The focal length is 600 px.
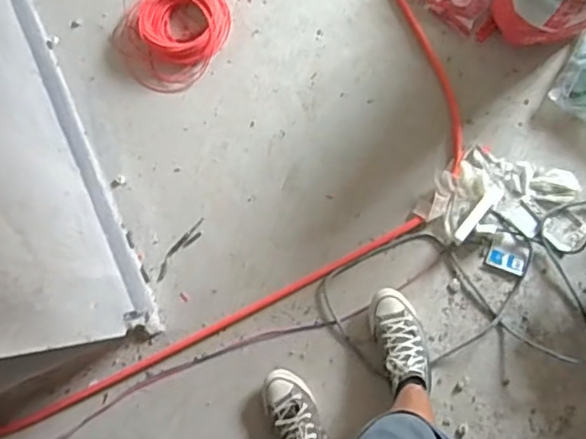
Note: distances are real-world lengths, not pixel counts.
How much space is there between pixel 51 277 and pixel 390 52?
939 millimetres

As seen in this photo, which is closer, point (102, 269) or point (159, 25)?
point (102, 269)

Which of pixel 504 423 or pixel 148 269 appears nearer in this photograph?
pixel 504 423

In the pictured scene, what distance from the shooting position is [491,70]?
56.81 inches

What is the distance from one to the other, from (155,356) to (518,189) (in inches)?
37.72

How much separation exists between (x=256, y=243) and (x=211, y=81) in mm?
435

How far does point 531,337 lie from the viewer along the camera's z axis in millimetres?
1364

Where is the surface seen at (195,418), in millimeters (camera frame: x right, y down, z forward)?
(-220, 454, 1421)

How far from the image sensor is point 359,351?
1393 millimetres

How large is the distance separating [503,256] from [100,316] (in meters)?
0.892

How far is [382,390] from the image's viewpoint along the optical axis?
4.455 ft

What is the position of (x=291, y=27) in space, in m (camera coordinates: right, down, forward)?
(-0.002, -0.501, 1.521)

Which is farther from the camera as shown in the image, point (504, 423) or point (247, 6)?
point (247, 6)

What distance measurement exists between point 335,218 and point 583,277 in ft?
1.945

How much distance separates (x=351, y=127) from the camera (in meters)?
1.471

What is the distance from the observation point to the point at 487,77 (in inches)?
57.03

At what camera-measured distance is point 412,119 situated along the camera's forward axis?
143.9 cm

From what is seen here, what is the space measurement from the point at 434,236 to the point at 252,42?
0.679 m

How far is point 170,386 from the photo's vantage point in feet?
4.740

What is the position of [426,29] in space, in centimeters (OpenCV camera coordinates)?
(34.9, -49.7, 150.4)

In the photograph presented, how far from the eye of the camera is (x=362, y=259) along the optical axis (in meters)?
1.434
